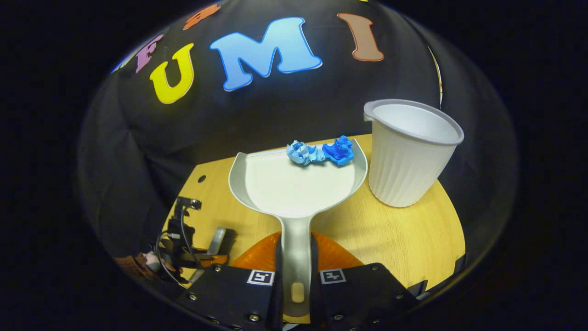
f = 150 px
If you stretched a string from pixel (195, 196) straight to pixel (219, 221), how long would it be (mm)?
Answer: 215
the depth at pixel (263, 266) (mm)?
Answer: 81
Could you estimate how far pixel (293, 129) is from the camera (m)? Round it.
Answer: 0.50
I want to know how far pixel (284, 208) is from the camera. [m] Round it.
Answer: 0.18
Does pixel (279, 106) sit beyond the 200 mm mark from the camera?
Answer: yep
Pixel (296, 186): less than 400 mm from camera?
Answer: yep
